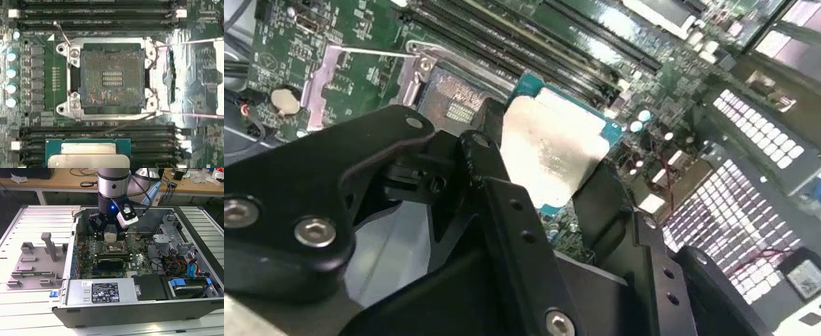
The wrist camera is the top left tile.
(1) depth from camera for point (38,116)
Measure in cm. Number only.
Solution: 26.4
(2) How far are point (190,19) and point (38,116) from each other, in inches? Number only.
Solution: 6.7
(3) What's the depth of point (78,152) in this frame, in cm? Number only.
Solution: 15.0
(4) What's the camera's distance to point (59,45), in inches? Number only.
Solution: 10.4
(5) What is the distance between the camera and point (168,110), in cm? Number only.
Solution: 28.2
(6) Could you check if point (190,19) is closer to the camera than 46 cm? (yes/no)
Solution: yes
